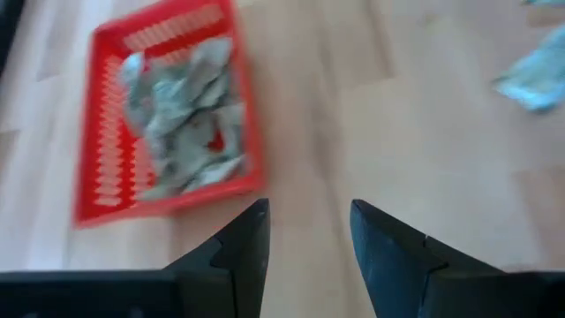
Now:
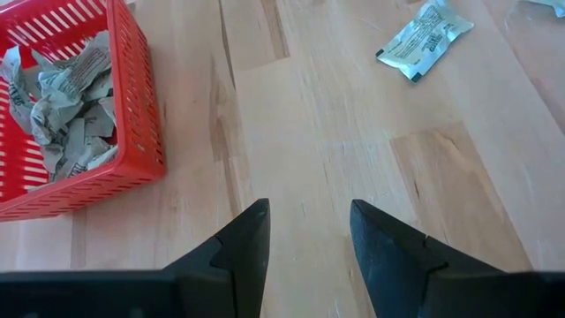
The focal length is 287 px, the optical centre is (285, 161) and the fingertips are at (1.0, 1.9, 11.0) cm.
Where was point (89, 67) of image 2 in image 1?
[200, 77]
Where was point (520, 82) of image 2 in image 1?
out of view
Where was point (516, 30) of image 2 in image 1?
out of view
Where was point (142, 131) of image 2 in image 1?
[250, 146]
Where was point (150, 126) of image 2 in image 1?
[255, 140]
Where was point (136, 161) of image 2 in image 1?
[249, 176]
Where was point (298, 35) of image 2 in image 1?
[405, 55]
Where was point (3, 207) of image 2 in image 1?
[122, 214]
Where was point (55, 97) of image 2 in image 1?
[169, 105]
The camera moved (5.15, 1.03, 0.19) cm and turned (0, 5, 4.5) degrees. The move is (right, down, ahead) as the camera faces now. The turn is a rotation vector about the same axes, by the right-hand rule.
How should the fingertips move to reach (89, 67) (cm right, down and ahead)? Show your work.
In image 1: (200, 77)
Lens distortion: small
Without the rotation = (200, 77) rotated by (0, -5, -4.5) degrees = (165, 83)
Shift in x = 165 - 89 = 76 px
Pixels from centre = 165 - 285 = -120 px
Depth = (focal length * move right - pixels from centre * move ahead) / shift = (287 * 5.15 - (-120) * 0.19) / 76 = (1478.05 - (-22.8)) / 76 = 1500.85 / 76 = 19.7 cm
Right of the camera ~ -13.6 cm
Down from the camera ~ -6.6 cm
From the fingertips = (right, down, depth) - fingertips = (-13.6, -6.6, 19.7) - (1.0, 1.9, 11.0) = (-14.6, -8.5, 8.7) cm
Would closing now pinch that exact spot? no
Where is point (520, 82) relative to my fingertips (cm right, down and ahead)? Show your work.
In image 1: out of view, so can't triangulate
Depth ~ 16.4 cm
Right of the camera ~ 13.7 cm
Down from the camera ~ -4.6 cm
From the fingertips = (right, down, depth) - fingertips = (13.7, -4.6, 16.4) - (1.0, 1.9, 11.0) = (12.7, -6.5, 5.4) cm
Would closing now pinch that exact spot? no
